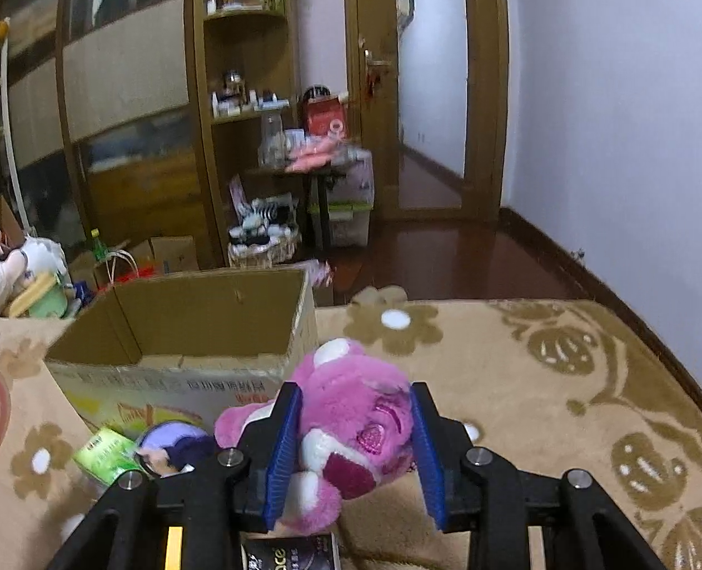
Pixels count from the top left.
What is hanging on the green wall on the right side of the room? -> The wall on the right isn't green; it is a pale white or bluish colour, and nothing is seen hanging on it.
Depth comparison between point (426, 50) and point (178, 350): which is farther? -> Point (426, 50)
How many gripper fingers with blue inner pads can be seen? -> There are two gripper fingers with blue inner pads.
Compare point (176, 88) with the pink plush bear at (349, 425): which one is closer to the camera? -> The pink plush bear at (349, 425)
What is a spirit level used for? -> A spirit level is used to check whether a surface is perfectly horizontal or vertical.
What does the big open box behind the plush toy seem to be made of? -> It seems to be made of cardboard.
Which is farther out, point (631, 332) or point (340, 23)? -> Point (340, 23)
